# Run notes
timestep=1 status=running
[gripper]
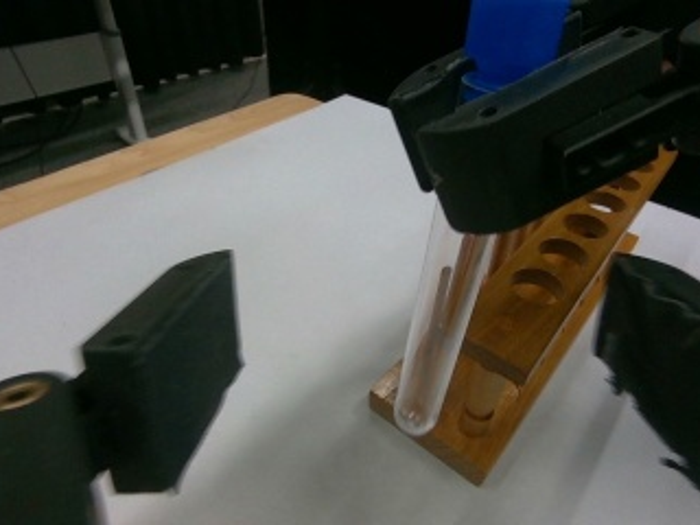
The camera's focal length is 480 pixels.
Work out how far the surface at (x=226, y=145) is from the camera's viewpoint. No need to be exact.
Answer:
476 millimeters
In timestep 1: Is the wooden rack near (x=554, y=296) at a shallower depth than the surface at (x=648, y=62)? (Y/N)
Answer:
N
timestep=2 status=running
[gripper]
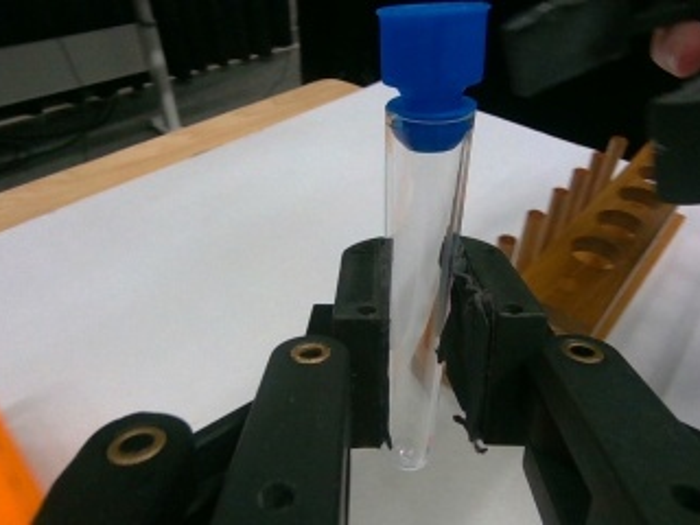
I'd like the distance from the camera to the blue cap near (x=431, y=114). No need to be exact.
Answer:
65 millimeters
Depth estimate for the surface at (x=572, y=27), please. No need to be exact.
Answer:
153 millimeters
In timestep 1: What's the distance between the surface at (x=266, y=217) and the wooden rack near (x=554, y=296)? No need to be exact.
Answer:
244 millimeters
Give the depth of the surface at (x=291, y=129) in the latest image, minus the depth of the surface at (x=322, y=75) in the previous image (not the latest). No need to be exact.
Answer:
-855 millimeters
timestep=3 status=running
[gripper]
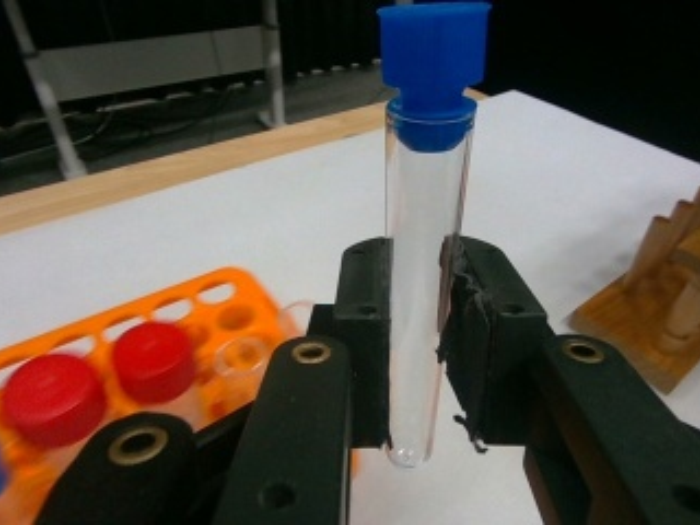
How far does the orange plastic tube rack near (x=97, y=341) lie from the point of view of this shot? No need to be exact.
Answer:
219 millimeters
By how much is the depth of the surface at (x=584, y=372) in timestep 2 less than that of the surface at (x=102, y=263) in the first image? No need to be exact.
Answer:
270 millimeters
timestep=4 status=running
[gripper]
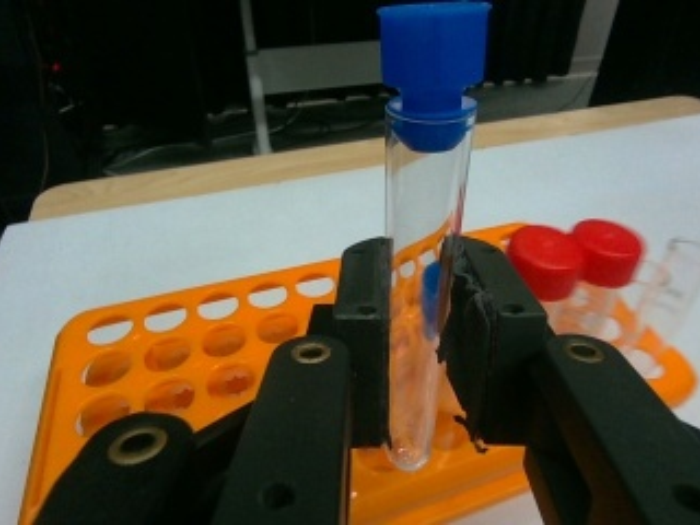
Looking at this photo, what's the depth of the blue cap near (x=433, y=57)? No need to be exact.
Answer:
62 millimeters
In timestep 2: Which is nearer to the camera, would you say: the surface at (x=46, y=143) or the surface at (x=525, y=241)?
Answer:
The surface at (x=525, y=241)
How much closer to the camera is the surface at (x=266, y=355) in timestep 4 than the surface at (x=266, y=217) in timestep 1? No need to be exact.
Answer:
186 millimeters
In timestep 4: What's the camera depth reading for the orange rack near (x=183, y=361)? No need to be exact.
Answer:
202 millimeters
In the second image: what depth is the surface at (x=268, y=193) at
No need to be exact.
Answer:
397 millimeters
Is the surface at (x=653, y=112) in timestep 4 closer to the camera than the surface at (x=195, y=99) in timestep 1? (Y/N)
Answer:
Y
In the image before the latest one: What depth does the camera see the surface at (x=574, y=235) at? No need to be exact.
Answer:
378 millimeters
